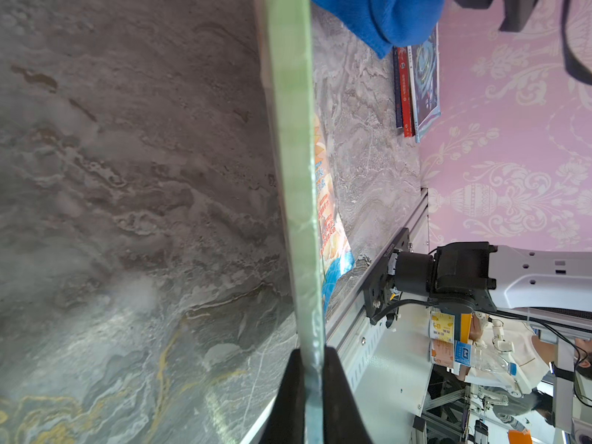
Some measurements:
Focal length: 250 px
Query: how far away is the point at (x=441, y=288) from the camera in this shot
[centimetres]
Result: around 34.0 cm
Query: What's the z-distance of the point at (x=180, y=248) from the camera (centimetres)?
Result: around 14.7 cm
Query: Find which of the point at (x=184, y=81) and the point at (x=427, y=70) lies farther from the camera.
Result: the point at (x=427, y=70)
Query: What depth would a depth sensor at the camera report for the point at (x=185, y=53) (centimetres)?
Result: around 14.3 cm
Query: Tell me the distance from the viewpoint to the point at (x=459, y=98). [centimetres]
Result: around 52.6 cm
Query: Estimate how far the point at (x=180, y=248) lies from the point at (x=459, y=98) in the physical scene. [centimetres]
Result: around 63.6 cm
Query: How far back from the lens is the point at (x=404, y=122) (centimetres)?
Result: around 40.8 cm
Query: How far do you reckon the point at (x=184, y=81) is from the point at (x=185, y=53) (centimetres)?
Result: around 1.5 cm
